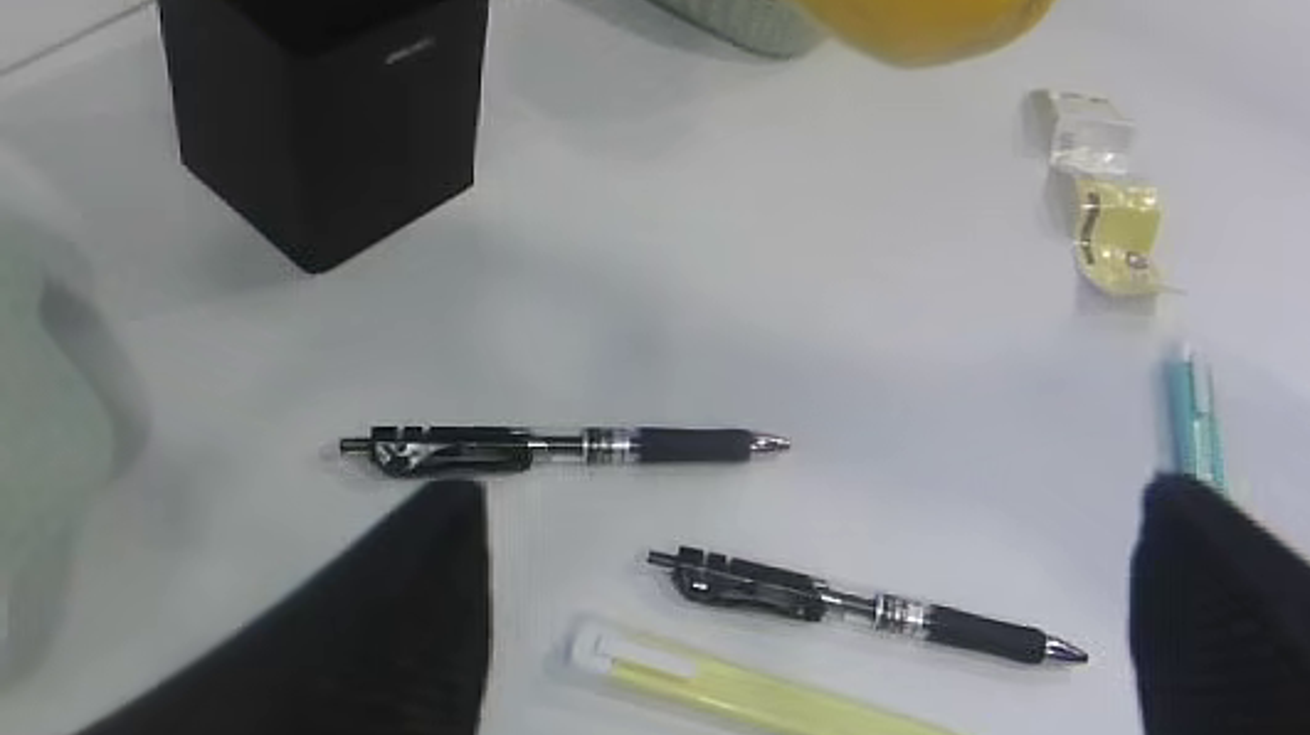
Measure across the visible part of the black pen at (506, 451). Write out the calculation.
Actual size ≈ 14.3 cm
Endpoints: (341, 451), (780, 451)
Apparent size = 780 - 341 = 439 px
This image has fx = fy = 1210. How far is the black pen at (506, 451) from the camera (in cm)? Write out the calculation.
Depth = focal length * actual size / apparent size = 1210 * 14.3 / 439 = 39.4 cm
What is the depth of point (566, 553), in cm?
38.2
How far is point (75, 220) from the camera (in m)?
0.41
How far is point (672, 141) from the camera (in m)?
0.51
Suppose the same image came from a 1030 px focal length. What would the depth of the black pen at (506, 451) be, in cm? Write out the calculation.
Depth = focal length * actual size / apparent size = 1030 * 14.3 / 439 = 33.6 cm
